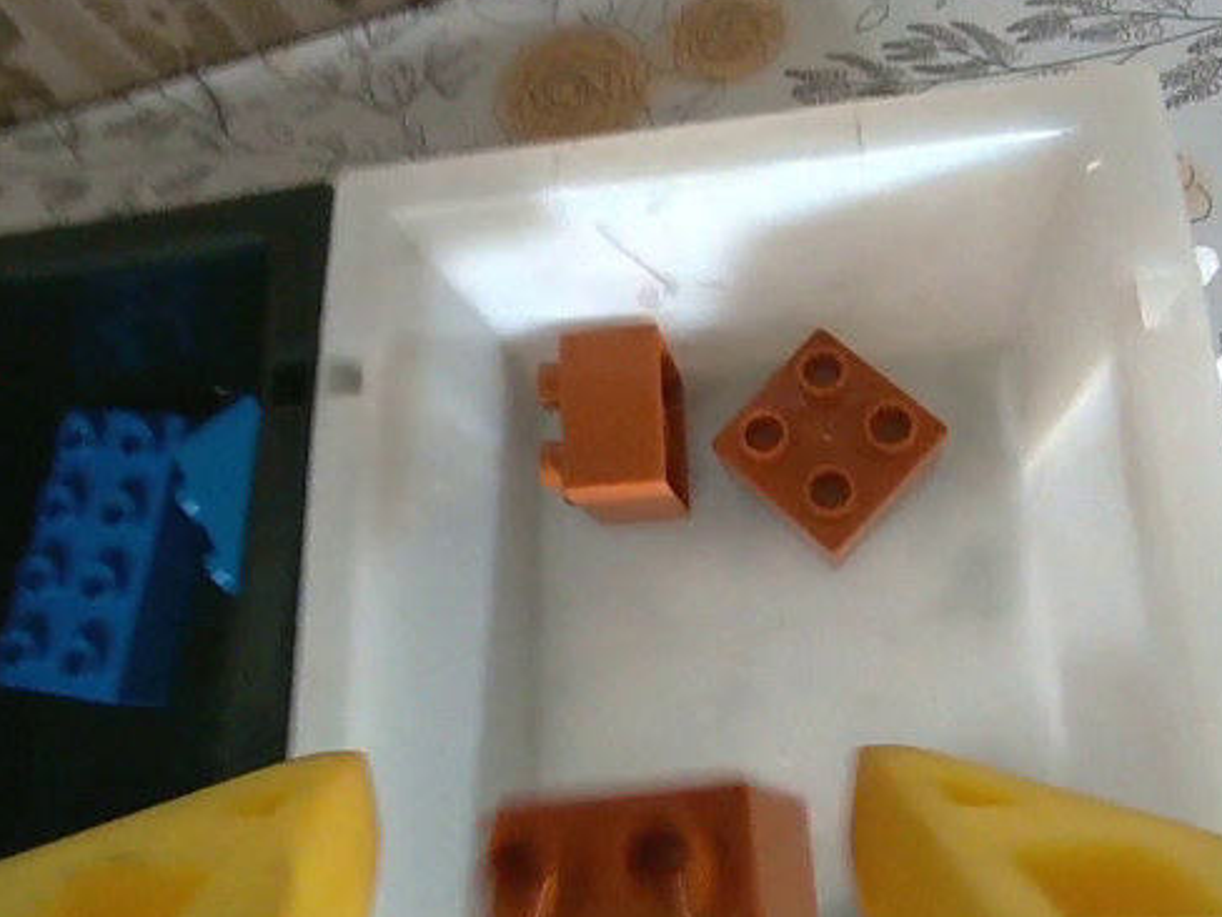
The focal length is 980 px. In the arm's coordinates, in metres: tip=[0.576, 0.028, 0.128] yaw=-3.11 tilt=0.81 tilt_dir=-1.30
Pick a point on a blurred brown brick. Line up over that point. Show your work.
Blurred brown brick: pixel (652, 905)
Where the gripper would land: (619, 797)
Offset right in the image ≈ 0.003 m
Offset up in the image ≈ -0.009 m
Image right, in the arm's axes = (cos(yaw), sin(yaw)) = (cos(-3.11), sin(-3.11)) = (-1.000, -0.032)
Image up, in the arm's axes = (-sin(yaw), cos(yaw)) = (0.032, -1.000)
Move = offset right × image right + offset up × image up = 0.003 × (-1.000, -0.032) + (-0.009) × (0.032, -1.000) = (-0.003, 0.009) m
New position = tip + move = (0.576, 0.028) + (-0.003, 0.009) = (0.573, 0.037) m
Distance to move = √((-0.003)² + 0.009²) = 0.009 m
Lined up before moving (within 0.02 m)? 0.009 < 0.02, so yes
